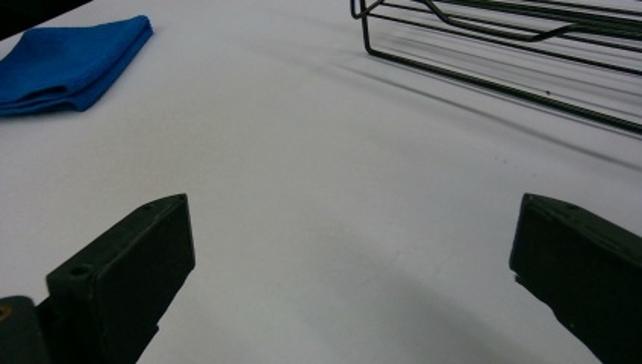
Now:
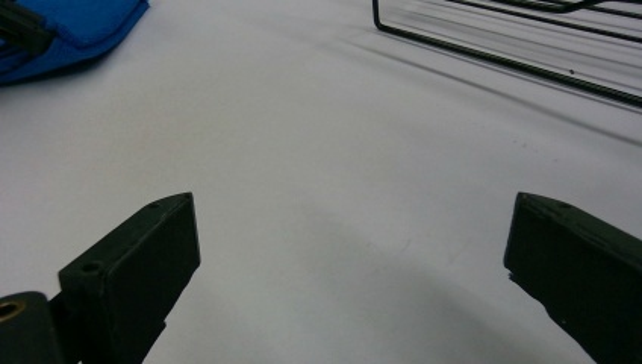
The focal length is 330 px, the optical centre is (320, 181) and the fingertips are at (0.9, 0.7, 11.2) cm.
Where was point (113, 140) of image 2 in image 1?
[116, 160]
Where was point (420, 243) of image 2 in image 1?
[408, 254]
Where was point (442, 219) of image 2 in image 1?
[430, 231]
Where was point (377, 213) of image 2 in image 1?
[369, 226]
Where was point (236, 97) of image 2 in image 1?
[235, 119]
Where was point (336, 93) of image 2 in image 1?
[330, 114]
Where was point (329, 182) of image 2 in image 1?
[323, 198]
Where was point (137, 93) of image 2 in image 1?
[139, 115]
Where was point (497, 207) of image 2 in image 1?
[481, 219]
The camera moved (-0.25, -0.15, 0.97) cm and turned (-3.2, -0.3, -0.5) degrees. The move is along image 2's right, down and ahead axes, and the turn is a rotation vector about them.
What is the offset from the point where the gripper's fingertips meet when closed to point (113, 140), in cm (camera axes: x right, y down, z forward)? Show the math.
In image 1: (116, 160)
Lens distortion: small
With the camera's turn undone = (116, 160) rotated by (3.2, 0.3, 0.5) degrees = (118, 140)
Parallax in x = 118 - 113 = 5 px, too small to triangulate
Estimated depth ≈ 23.0 cm
Right of the camera ≈ -14.6 cm
Down from the camera ≈ -2.9 cm
Offset = (right, down, depth) - fingertips = (-14.6, -2.9, 23.0) - (0.9, 0.7, 11.2) = (-15.5, -3.6, 11.8) cm
If I closed now, would that point be between the fingertips? no
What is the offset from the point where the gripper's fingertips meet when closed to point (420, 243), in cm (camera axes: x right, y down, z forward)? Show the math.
In image 1: (408, 254)
Lens distortion: small
With the camera's turn undone = (408, 254) rotated by (3.2, 0.3, 0.5) degrees = (408, 236)
Parallax in x = 408 - 420 = -12 px
Pixels from centre = 408 - 320 = 88 px
Depth = (focal length · move right - pixels from centre · move ahead) / parallax = (330 · (-0.25) - 88 · 0.97) / (-12) = (-82.5 - 85.36) / (-12) = -167.86 / (-12) = 14.0 cm
Right of the camera = (x - centre x) · depth / focal length = (420 - 320) · 14.0 / 330 = 4.2 cm
Down from the camera = (y - centre y) · depth / focal length = (243 - 181) · 14.0 / 330 = 2.6 cm
Offset = (right, down, depth) - fingertips = (4.2, 2.6, 14.0) - (0.9, 0.7, 11.2) = (3.3, 1.9, 2.8) cm
If I closed now, would that point be between the fingertips? no
